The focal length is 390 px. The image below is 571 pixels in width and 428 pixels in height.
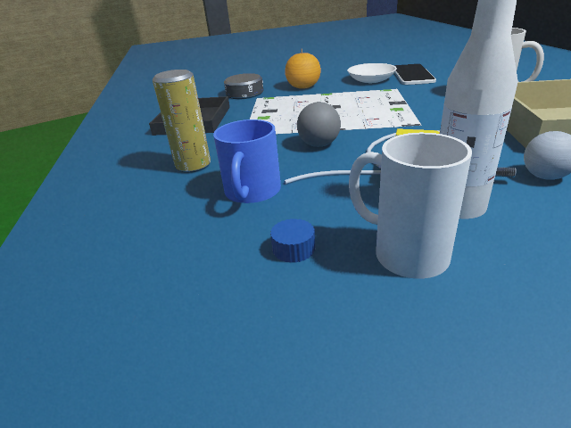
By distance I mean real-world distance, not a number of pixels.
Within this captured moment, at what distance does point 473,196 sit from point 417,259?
118mm

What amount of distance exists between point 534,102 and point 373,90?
297mm

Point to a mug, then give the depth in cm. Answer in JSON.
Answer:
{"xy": [251, 158], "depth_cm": 44.9}

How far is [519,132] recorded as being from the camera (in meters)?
0.56

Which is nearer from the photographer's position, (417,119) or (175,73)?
(175,73)

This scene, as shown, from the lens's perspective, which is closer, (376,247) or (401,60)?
(376,247)

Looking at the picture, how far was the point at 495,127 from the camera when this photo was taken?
0.36 metres

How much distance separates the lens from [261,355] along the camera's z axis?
295mm

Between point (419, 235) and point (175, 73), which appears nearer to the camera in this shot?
point (419, 235)

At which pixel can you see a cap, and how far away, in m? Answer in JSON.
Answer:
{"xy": [293, 240], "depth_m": 0.374}

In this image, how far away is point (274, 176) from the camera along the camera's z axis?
0.48 m

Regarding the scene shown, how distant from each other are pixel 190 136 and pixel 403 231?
1.086ft

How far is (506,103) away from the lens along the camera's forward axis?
1.158ft

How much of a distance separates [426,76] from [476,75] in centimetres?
55.3

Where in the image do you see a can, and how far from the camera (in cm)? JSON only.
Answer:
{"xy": [182, 119], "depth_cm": 51.9}

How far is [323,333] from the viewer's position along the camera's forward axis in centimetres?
30.8

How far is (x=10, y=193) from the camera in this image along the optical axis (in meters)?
2.32

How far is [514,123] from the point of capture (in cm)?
57.6

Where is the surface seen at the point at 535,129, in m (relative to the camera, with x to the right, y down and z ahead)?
(0.332, -0.112, 0.517)

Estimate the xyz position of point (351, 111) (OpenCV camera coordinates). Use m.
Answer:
(0.122, -0.192, 0.728)
